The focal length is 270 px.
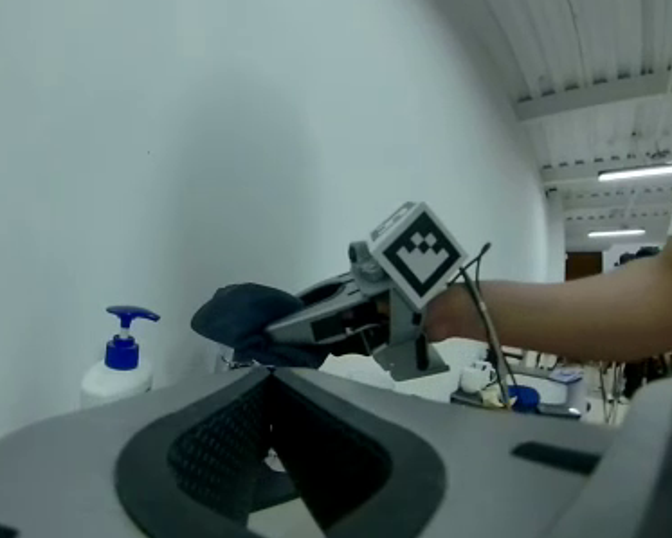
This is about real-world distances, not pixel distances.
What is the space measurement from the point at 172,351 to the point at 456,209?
898 mm

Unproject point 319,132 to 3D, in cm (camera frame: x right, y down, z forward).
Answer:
(-2.1, -24.2, 44.8)

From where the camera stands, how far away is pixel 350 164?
50.7 centimetres

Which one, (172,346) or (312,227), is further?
(312,227)

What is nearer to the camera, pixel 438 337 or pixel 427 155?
pixel 438 337

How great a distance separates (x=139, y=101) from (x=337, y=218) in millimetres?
366

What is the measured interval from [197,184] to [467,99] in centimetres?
121.2

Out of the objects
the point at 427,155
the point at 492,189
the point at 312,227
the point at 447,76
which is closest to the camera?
the point at 312,227

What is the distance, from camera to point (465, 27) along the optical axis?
1.245 m

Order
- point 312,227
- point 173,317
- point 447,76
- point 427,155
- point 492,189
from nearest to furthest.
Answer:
point 173,317
point 312,227
point 427,155
point 447,76
point 492,189

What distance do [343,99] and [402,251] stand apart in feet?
1.349

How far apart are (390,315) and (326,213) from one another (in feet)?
0.850

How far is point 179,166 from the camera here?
0.285 meters

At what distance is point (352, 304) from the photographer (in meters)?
0.255

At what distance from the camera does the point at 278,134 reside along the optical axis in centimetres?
38.7

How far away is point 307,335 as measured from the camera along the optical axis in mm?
259

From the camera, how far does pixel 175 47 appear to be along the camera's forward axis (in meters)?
0.253

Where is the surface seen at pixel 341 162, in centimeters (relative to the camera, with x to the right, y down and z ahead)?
(1.5, -19.7, 48.9)

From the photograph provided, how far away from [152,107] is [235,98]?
12.5 cm

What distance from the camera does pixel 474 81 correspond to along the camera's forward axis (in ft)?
3.767

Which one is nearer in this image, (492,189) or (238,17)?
(238,17)

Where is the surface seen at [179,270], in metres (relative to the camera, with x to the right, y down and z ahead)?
(-0.191, 0.006, 0.300)

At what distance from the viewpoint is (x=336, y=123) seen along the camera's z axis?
0.477m
